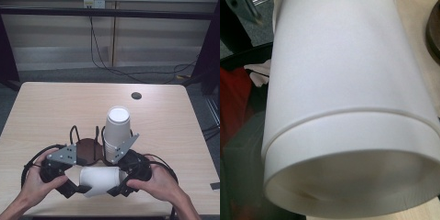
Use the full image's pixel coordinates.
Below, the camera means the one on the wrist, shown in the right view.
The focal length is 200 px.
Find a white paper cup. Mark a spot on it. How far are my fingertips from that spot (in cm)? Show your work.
Where the fingertips would meet: at (340, 121), depth: about 11.2 cm
White paper cup: at (350, 92), depth: about 5.6 cm
Ahead = object depth - fingertip depth = 5.6 - 11.2 = -5.6 cm
Right of the fingertips: about -0.1 cm
Down from the fingertips: about -1.1 cm
Straight-line distance = sqrt(ahead^2 + right^2 + down^2) = sqrt((-5.6)^2 + (-0.1)^2 + (-1.1)^2) = 5.7 cm
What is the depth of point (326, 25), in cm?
7.0
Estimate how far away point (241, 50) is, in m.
0.480
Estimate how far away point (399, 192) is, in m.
0.084
